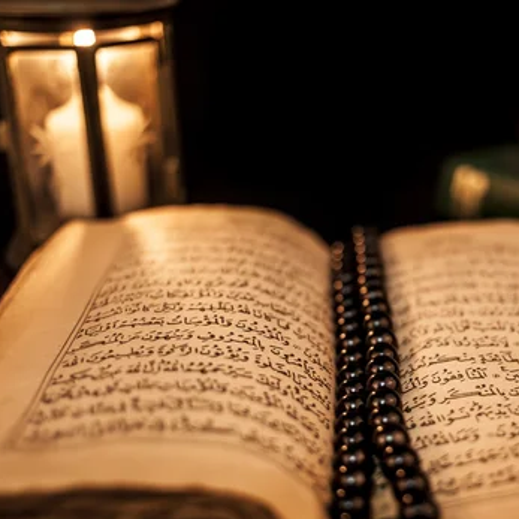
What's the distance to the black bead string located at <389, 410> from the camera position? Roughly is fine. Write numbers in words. Sixty-two centimetres.
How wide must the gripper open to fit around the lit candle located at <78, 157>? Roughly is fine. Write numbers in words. Six centimetres.
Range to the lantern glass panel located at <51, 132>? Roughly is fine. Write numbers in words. Eighty-one centimetres.
